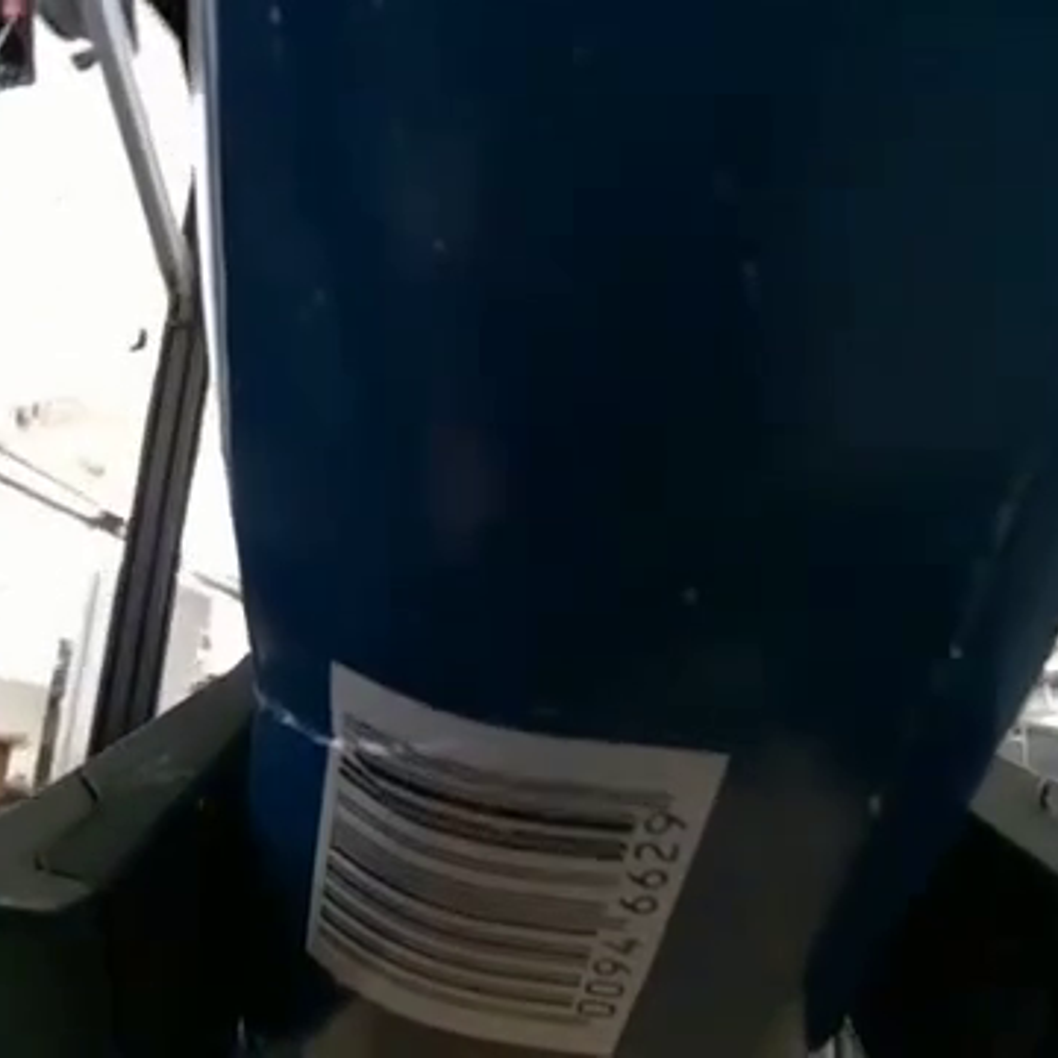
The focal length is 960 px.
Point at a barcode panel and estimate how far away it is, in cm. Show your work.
Position in the image: (518, 853)
Edge pixels: (320, 834), (672, 913)
Span in pixels = √((672 - 320)² + (913 - 834)²) = 361 px
Actual span ≈ 2.6 cm
Depth = focal length · actual span / span in pixels = 960 · 2.6 / 361 = 6.9 cm
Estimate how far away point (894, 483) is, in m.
0.054
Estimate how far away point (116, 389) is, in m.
3.398
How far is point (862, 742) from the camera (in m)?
0.061
